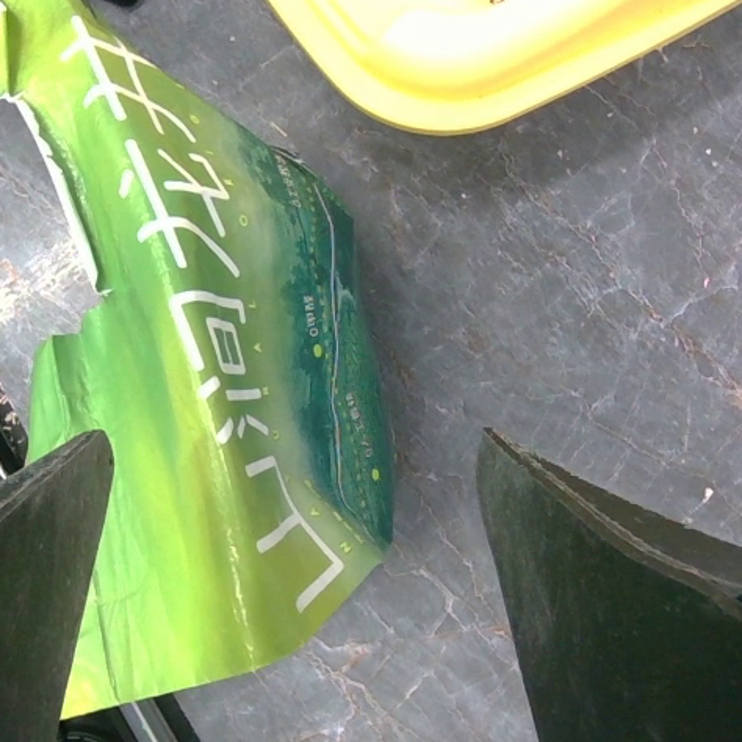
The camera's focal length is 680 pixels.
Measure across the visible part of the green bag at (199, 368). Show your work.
Real size: about 18.6 cm
Opposite edges: (162, 72), (239, 674)
Size in pixels = sqrt((239 - 162)^2 + (674 - 72)^2) = 607 px
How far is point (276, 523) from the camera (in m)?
0.182
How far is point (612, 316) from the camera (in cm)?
36.8
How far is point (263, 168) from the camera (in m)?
0.248
